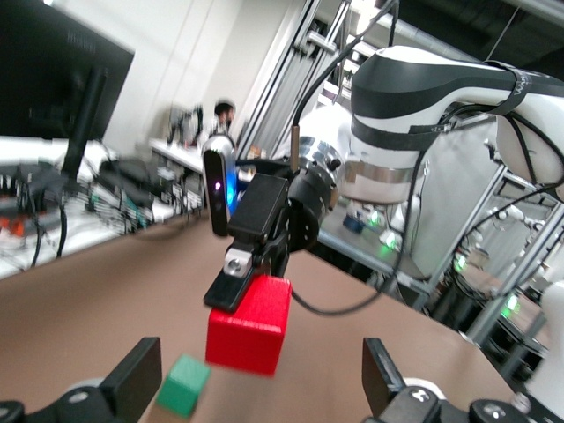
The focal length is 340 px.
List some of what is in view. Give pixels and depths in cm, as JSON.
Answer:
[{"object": "red block", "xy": [248, 325], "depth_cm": 26.5}]

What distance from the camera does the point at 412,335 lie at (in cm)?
110.9

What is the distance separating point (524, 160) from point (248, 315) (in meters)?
0.412

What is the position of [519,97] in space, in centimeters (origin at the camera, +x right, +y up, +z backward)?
(26.4, 13.3, -38.0)

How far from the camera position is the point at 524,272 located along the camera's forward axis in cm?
131.1

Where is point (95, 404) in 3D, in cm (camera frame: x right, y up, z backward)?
(-5.5, -5.5, -9.9)

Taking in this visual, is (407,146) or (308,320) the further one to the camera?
(308,320)

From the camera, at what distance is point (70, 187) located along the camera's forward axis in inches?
33.20

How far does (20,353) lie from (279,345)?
0.379m

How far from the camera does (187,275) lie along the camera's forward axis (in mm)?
802

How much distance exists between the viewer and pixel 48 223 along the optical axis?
0.690 m

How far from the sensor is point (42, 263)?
60.2 cm

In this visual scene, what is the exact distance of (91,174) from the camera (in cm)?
104.0

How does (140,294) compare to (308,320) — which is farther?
(308,320)

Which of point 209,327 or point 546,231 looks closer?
point 209,327

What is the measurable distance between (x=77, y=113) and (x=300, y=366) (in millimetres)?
840

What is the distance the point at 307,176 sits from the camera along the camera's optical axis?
0.392 metres

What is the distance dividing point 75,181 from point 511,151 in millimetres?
959
